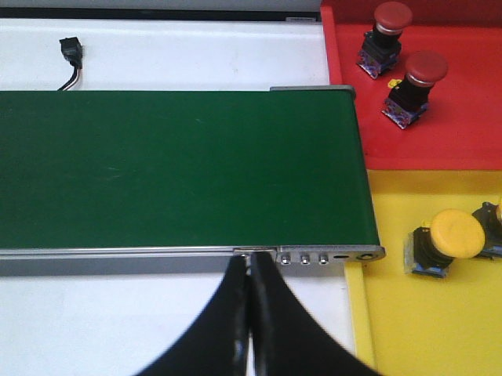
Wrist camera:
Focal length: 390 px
<question>Is it accurate to tell a viewer of this photo that the small black connector @ (70, 45) sits on the left side of the yellow button @ (457, 234)?
(1) yes
(2) no</question>
<answer>1</answer>
<question>Suppose we store range-from-camera for the yellow button @ (457, 234) and the small black connector @ (70, 45). Which gets the minimum of the two ranges, the yellow button @ (457, 234) or the small black connector @ (70, 45)?
(1) the small black connector
(2) the yellow button</question>
<answer>2</answer>
<question>Sweeping across the picture rightward, which of the small black connector @ (70, 45) or the red button @ (393, 15) gets touched last?
(1) the red button
(2) the small black connector</question>
<answer>1</answer>
<question>To drop the red tray @ (457, 136) out of the shot soonest, which way should the camera pan, right or left?
(1) right
(2) left</question>
<answer>2</answer>
<question>Measuring distance in pixels from the image's bottom edge, which of the small black connector @ (70, 45) or the yellow button @ (457, 234) is farther?
(1) the yellow button
(2) the small black connector</question>
<answer>2</answer>
<question>A shout from the camera bounces off each object. Which of the small black connector @ (70, 45) or the yellow button @ (457, 234) sends its echo back quicker?
(1) the yellow button
(2) the small black connector</question>
<answer>1</answer>
